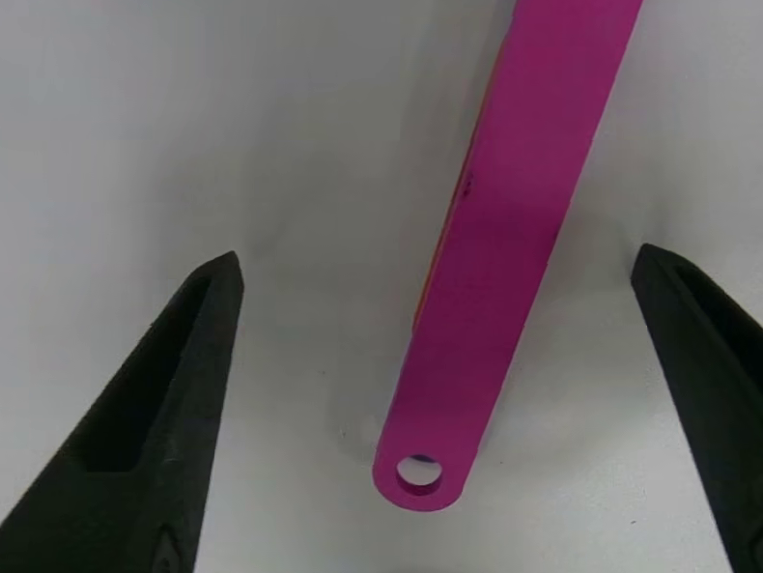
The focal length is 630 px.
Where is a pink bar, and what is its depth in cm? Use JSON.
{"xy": [501, 245], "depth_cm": 11.6}
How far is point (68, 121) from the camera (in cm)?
12.7
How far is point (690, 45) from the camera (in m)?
0.11
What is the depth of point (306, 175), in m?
0.13
